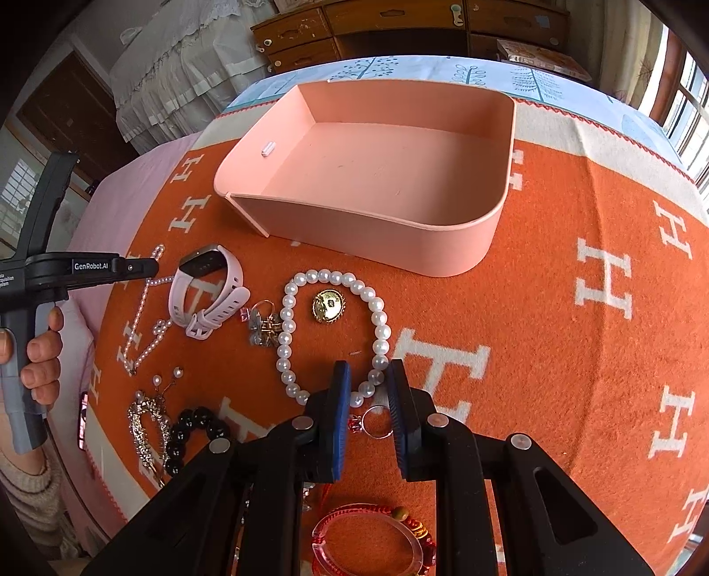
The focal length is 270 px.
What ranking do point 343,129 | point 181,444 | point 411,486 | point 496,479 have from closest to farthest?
1. point 496,479
2. point 411,486
3. point 181,444
4. point 343,129

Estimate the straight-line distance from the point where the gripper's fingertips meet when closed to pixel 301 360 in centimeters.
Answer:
3.9

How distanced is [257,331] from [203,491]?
0.103 meters

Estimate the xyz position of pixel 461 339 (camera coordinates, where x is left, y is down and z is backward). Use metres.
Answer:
(-0.046, 0.017, -0.126)

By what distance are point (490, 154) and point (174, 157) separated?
86.2cm

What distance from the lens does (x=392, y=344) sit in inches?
5.27

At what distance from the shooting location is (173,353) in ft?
0.555

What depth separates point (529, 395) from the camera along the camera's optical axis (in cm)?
10.9

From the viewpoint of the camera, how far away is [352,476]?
11.6 centimetres

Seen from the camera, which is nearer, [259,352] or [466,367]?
[466,367]

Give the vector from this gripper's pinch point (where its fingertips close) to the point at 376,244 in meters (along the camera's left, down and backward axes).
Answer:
(-0.004, -0.066, -0.001)

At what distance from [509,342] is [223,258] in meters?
0.183

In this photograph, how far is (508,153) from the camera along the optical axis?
0.337ft

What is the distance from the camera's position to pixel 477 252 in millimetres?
120

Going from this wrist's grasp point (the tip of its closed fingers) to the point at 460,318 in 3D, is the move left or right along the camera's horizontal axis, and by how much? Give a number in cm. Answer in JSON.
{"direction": "right", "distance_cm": 4.6}

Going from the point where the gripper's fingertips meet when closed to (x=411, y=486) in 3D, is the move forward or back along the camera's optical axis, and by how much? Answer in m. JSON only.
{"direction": "back", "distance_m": 0.021}

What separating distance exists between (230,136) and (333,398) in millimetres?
336

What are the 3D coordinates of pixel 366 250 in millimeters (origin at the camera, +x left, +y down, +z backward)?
(0, -29, -140)

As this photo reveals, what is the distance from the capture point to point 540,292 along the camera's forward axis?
123 millimetres

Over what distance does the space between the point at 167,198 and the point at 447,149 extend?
32.0 centimetres

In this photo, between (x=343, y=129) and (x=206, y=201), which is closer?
(x=343, y=129)

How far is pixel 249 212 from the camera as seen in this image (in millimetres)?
151

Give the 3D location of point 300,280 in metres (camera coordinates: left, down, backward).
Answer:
(0.038, -0.014, -0.155)

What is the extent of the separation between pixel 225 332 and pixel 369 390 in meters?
0.104

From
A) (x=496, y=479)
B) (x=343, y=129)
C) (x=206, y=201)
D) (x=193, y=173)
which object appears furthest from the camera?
(x=193, y=173)

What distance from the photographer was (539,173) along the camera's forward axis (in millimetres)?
145

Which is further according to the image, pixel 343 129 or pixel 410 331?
pixel 343 129
